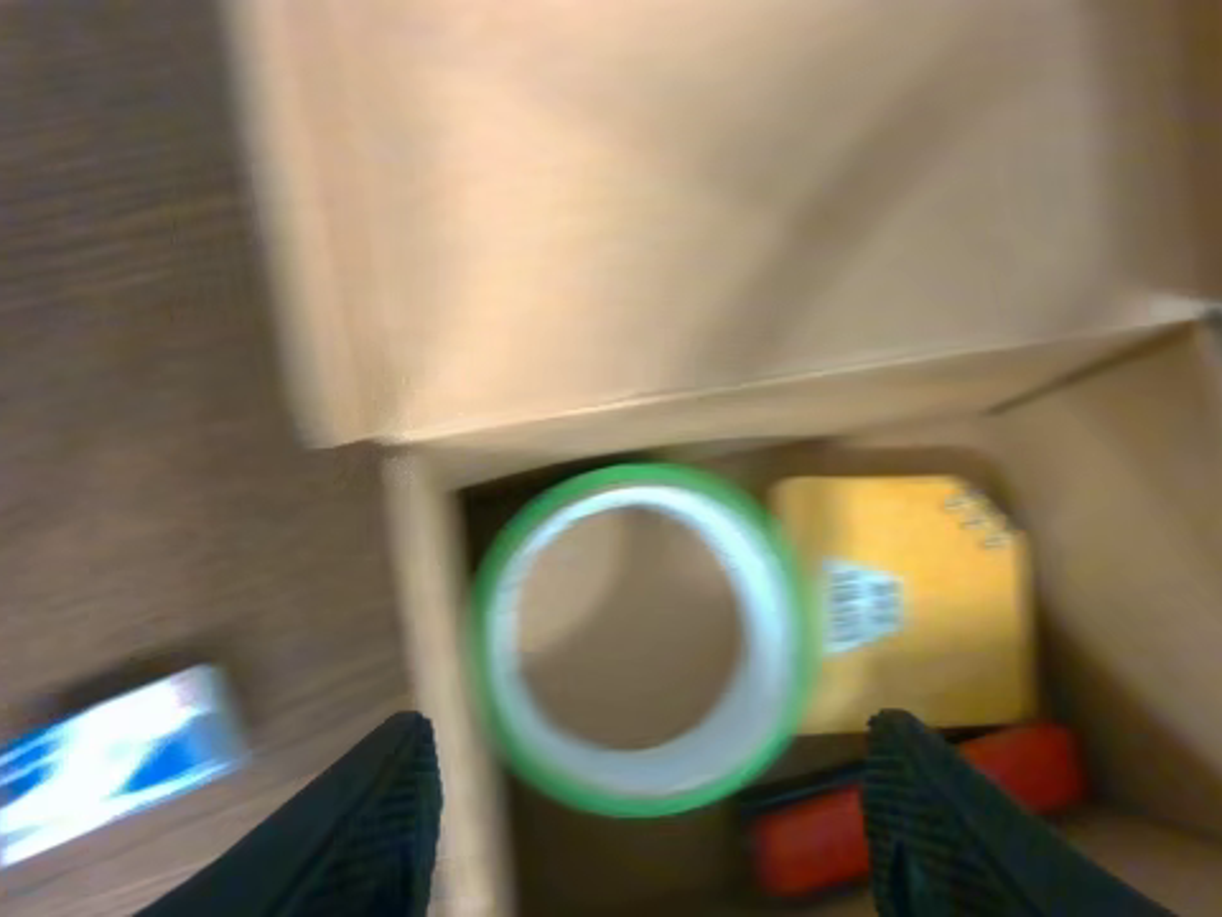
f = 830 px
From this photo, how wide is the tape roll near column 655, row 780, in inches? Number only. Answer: 3.4
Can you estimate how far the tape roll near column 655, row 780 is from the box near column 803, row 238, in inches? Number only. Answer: 5.5
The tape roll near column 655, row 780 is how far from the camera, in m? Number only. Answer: 0.214
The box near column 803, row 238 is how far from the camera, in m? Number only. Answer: 0.175
